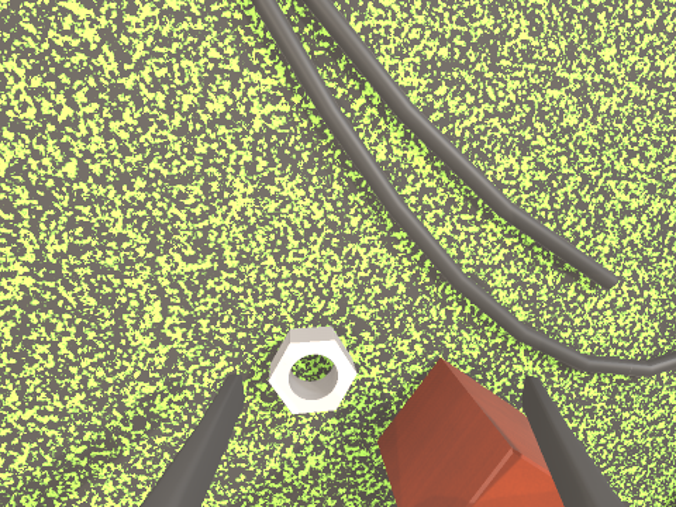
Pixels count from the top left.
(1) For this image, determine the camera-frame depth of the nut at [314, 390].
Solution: ~0.154 m.
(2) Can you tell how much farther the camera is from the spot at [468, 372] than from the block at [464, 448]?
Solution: ~0.043 m.
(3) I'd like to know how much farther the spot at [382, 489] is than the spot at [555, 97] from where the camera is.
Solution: ~0.023 m.
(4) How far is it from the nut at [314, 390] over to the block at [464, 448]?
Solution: ~0.055 m.
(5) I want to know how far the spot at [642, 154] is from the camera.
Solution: ~0.158 m.
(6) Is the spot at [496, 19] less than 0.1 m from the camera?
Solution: No.
